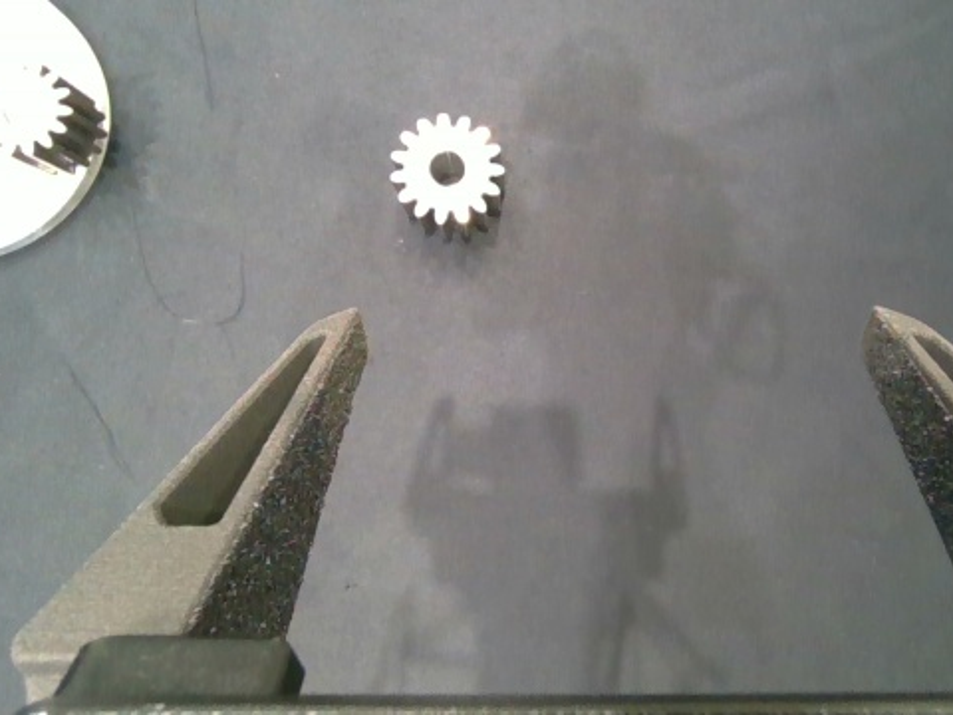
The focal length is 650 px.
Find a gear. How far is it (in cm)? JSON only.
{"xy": [447, 179], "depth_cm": 30.4}
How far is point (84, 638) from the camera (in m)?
0.06
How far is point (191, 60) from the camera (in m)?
0.31
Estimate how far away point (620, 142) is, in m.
0.32
